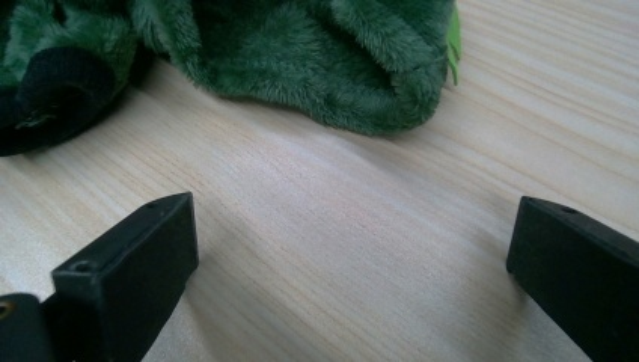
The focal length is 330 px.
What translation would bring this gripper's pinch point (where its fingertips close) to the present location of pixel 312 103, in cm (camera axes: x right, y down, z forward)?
(-1.1, -3.5, 0.7)

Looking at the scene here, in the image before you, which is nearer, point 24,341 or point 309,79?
point 24,341

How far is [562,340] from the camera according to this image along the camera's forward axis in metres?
0.089

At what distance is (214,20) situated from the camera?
130 mm

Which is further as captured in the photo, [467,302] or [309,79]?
[309,79]

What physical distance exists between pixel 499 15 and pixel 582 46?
0.037 metres

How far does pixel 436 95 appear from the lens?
0.335ft

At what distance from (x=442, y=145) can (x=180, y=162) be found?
0.307ft

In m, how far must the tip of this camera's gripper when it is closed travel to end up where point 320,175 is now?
0.012

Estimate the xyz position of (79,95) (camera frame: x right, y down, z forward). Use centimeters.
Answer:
(-8.2, -2.9, 11.1)

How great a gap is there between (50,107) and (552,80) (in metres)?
0.186

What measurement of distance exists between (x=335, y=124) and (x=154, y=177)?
66mm

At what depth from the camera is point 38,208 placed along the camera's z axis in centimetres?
10.7

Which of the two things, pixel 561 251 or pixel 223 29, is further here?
pixel 223 29

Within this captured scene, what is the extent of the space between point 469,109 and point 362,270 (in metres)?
0.075

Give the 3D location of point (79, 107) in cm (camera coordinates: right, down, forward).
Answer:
(-8.4, -2.5, 11.3)

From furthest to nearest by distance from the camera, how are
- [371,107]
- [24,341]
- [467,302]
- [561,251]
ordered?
[371,107], [467,302], [561,251], [24,341]

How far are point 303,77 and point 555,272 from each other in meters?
0.094

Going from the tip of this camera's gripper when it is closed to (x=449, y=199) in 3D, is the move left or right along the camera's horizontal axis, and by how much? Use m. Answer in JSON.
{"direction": "right", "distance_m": 0.034}

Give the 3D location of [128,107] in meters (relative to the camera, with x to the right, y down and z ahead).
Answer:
(-0.074, -0.028, 0.126)

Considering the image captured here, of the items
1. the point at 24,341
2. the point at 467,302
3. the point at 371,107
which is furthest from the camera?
the point at 371,107

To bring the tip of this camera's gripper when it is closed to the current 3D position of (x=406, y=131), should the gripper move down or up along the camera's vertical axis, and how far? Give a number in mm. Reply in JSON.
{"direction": "up", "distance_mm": 24}

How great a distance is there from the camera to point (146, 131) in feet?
0.396

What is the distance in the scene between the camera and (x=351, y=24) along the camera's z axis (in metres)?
0.103

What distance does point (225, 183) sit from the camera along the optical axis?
0.111 m

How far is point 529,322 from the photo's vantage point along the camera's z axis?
91 millimetres

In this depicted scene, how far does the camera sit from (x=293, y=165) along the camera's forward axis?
0.114 m
